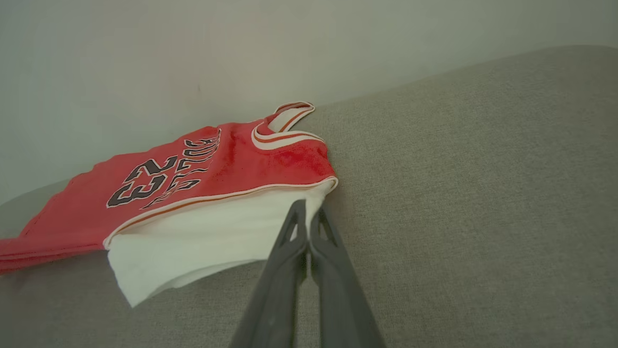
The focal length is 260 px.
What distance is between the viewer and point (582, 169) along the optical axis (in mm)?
173

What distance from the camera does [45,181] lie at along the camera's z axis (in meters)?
0.681

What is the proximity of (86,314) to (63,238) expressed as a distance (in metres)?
0.095

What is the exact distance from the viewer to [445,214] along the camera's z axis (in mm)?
180

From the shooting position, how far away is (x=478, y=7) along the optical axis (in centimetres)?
35.4

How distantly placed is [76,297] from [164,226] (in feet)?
0.524

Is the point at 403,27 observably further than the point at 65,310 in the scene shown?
Yes

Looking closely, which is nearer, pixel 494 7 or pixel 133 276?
pixel 133 276

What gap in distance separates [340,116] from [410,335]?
22.3cm

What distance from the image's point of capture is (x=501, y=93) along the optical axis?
24.6cm

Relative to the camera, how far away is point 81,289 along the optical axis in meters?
0.242

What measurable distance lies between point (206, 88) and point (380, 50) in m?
0.302

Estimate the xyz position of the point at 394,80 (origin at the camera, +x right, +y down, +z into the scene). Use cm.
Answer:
(14.6, -16.0, 44.5)

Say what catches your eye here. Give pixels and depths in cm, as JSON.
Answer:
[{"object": "white sleeve", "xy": [212, 244], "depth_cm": 15.8}]

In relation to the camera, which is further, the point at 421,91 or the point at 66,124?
the point at 66,124

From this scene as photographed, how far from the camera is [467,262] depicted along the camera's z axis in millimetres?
157

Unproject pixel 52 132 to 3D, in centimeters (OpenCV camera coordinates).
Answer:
(-55.2, -9.0, 55.5)

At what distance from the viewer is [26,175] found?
668 mm
